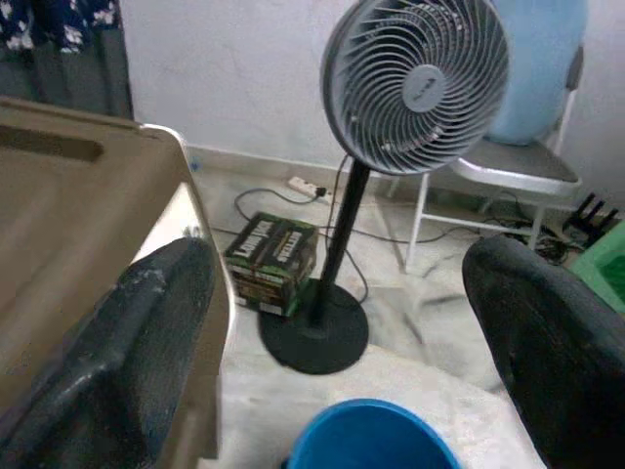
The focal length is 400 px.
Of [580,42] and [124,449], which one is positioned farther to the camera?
[580,42]

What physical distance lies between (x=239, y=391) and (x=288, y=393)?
0.11 m

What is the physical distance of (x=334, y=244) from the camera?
0.84 m

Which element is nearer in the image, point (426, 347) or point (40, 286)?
point (40, 286)

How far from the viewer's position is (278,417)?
2.738ft

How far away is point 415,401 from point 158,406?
949 mm

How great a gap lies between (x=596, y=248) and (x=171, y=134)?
1.06 meters

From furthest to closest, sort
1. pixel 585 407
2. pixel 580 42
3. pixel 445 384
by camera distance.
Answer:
pixel 580 42 → pixel 445 384 → pixel 585 407

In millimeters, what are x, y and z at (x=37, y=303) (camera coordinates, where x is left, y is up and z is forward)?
(109, -27, 157)

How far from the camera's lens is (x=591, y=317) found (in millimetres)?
62

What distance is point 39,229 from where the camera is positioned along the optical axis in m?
0.20

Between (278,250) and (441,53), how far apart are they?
23.47 inches

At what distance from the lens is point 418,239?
1.35m

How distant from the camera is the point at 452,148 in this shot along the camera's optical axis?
57.6 cm

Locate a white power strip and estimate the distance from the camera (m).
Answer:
[300, 182], 1.440 m

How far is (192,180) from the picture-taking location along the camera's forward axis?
285 mm

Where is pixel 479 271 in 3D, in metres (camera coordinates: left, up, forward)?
(-0.039, -0.008, 0.093)

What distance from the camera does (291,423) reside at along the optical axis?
83.1cm
